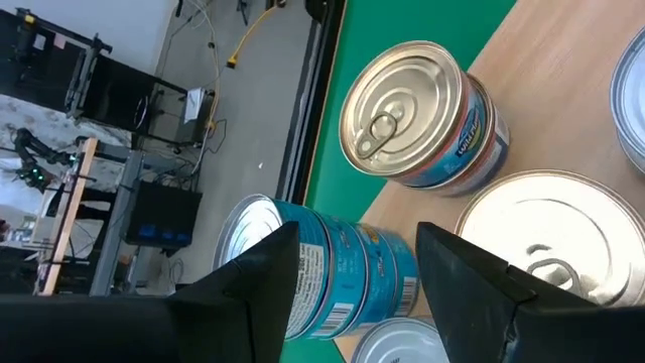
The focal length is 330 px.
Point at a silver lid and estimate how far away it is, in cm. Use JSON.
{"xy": [399, 112], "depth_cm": 18.9}
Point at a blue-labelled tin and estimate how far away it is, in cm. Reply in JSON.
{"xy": [339, 309], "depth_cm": 18.9}
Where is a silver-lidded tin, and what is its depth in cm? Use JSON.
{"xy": [401, 341], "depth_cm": 18.1}
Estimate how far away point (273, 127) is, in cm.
196.3
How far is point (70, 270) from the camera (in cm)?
231.5
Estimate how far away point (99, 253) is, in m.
2.465
